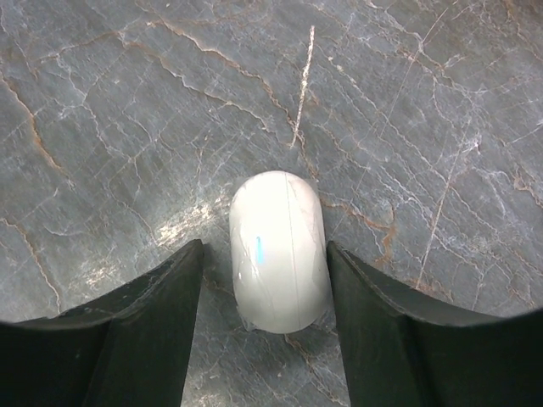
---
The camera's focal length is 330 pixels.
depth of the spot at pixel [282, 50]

17.3cm

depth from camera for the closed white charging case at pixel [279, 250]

12.8cm

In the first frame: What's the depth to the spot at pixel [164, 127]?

16.5cm

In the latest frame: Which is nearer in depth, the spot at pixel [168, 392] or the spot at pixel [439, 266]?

the spot at pixel [168, 392]

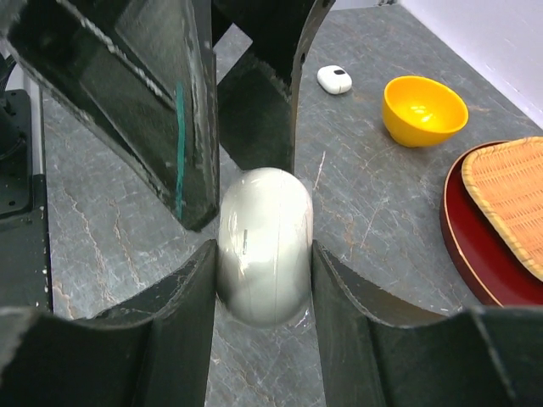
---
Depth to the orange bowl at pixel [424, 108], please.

46.6cm

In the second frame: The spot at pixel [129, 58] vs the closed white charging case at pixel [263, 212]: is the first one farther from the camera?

no

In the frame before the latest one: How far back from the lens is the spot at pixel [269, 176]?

14.1cm

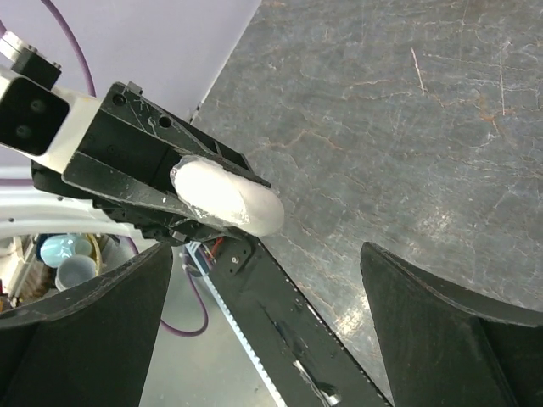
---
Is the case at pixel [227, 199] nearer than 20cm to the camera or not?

yes

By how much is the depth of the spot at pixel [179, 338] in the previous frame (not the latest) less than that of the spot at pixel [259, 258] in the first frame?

4.8cm

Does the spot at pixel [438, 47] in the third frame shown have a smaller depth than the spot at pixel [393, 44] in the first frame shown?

no

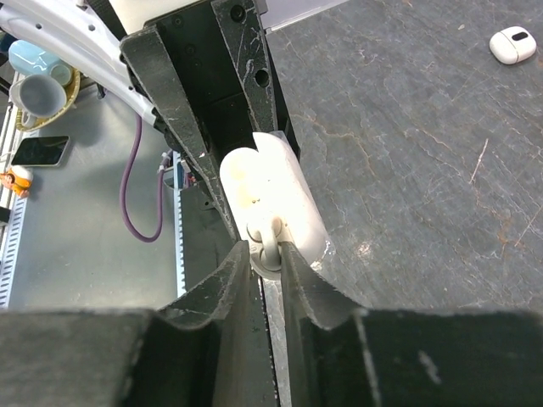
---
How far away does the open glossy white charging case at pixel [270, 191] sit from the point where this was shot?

15.5cm

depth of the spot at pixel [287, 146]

15.3cm

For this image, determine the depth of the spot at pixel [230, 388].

6.7cm

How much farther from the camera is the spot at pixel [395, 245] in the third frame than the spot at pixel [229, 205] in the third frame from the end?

23.8cm

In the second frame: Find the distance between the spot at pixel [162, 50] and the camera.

9.5cm

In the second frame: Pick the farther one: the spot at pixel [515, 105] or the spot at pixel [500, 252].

the spot at pixel [515, 105]

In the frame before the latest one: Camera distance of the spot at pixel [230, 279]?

53.6cm

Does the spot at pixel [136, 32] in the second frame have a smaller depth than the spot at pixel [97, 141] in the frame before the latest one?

yes

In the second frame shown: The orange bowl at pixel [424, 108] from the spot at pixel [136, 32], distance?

45.9cm

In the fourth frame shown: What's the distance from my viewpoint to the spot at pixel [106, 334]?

3.3cm

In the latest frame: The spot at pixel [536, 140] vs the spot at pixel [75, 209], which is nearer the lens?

the spot at pixel [536, 140]

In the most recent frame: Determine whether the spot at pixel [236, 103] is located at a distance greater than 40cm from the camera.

no

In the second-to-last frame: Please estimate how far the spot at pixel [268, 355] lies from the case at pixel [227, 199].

36.3cm

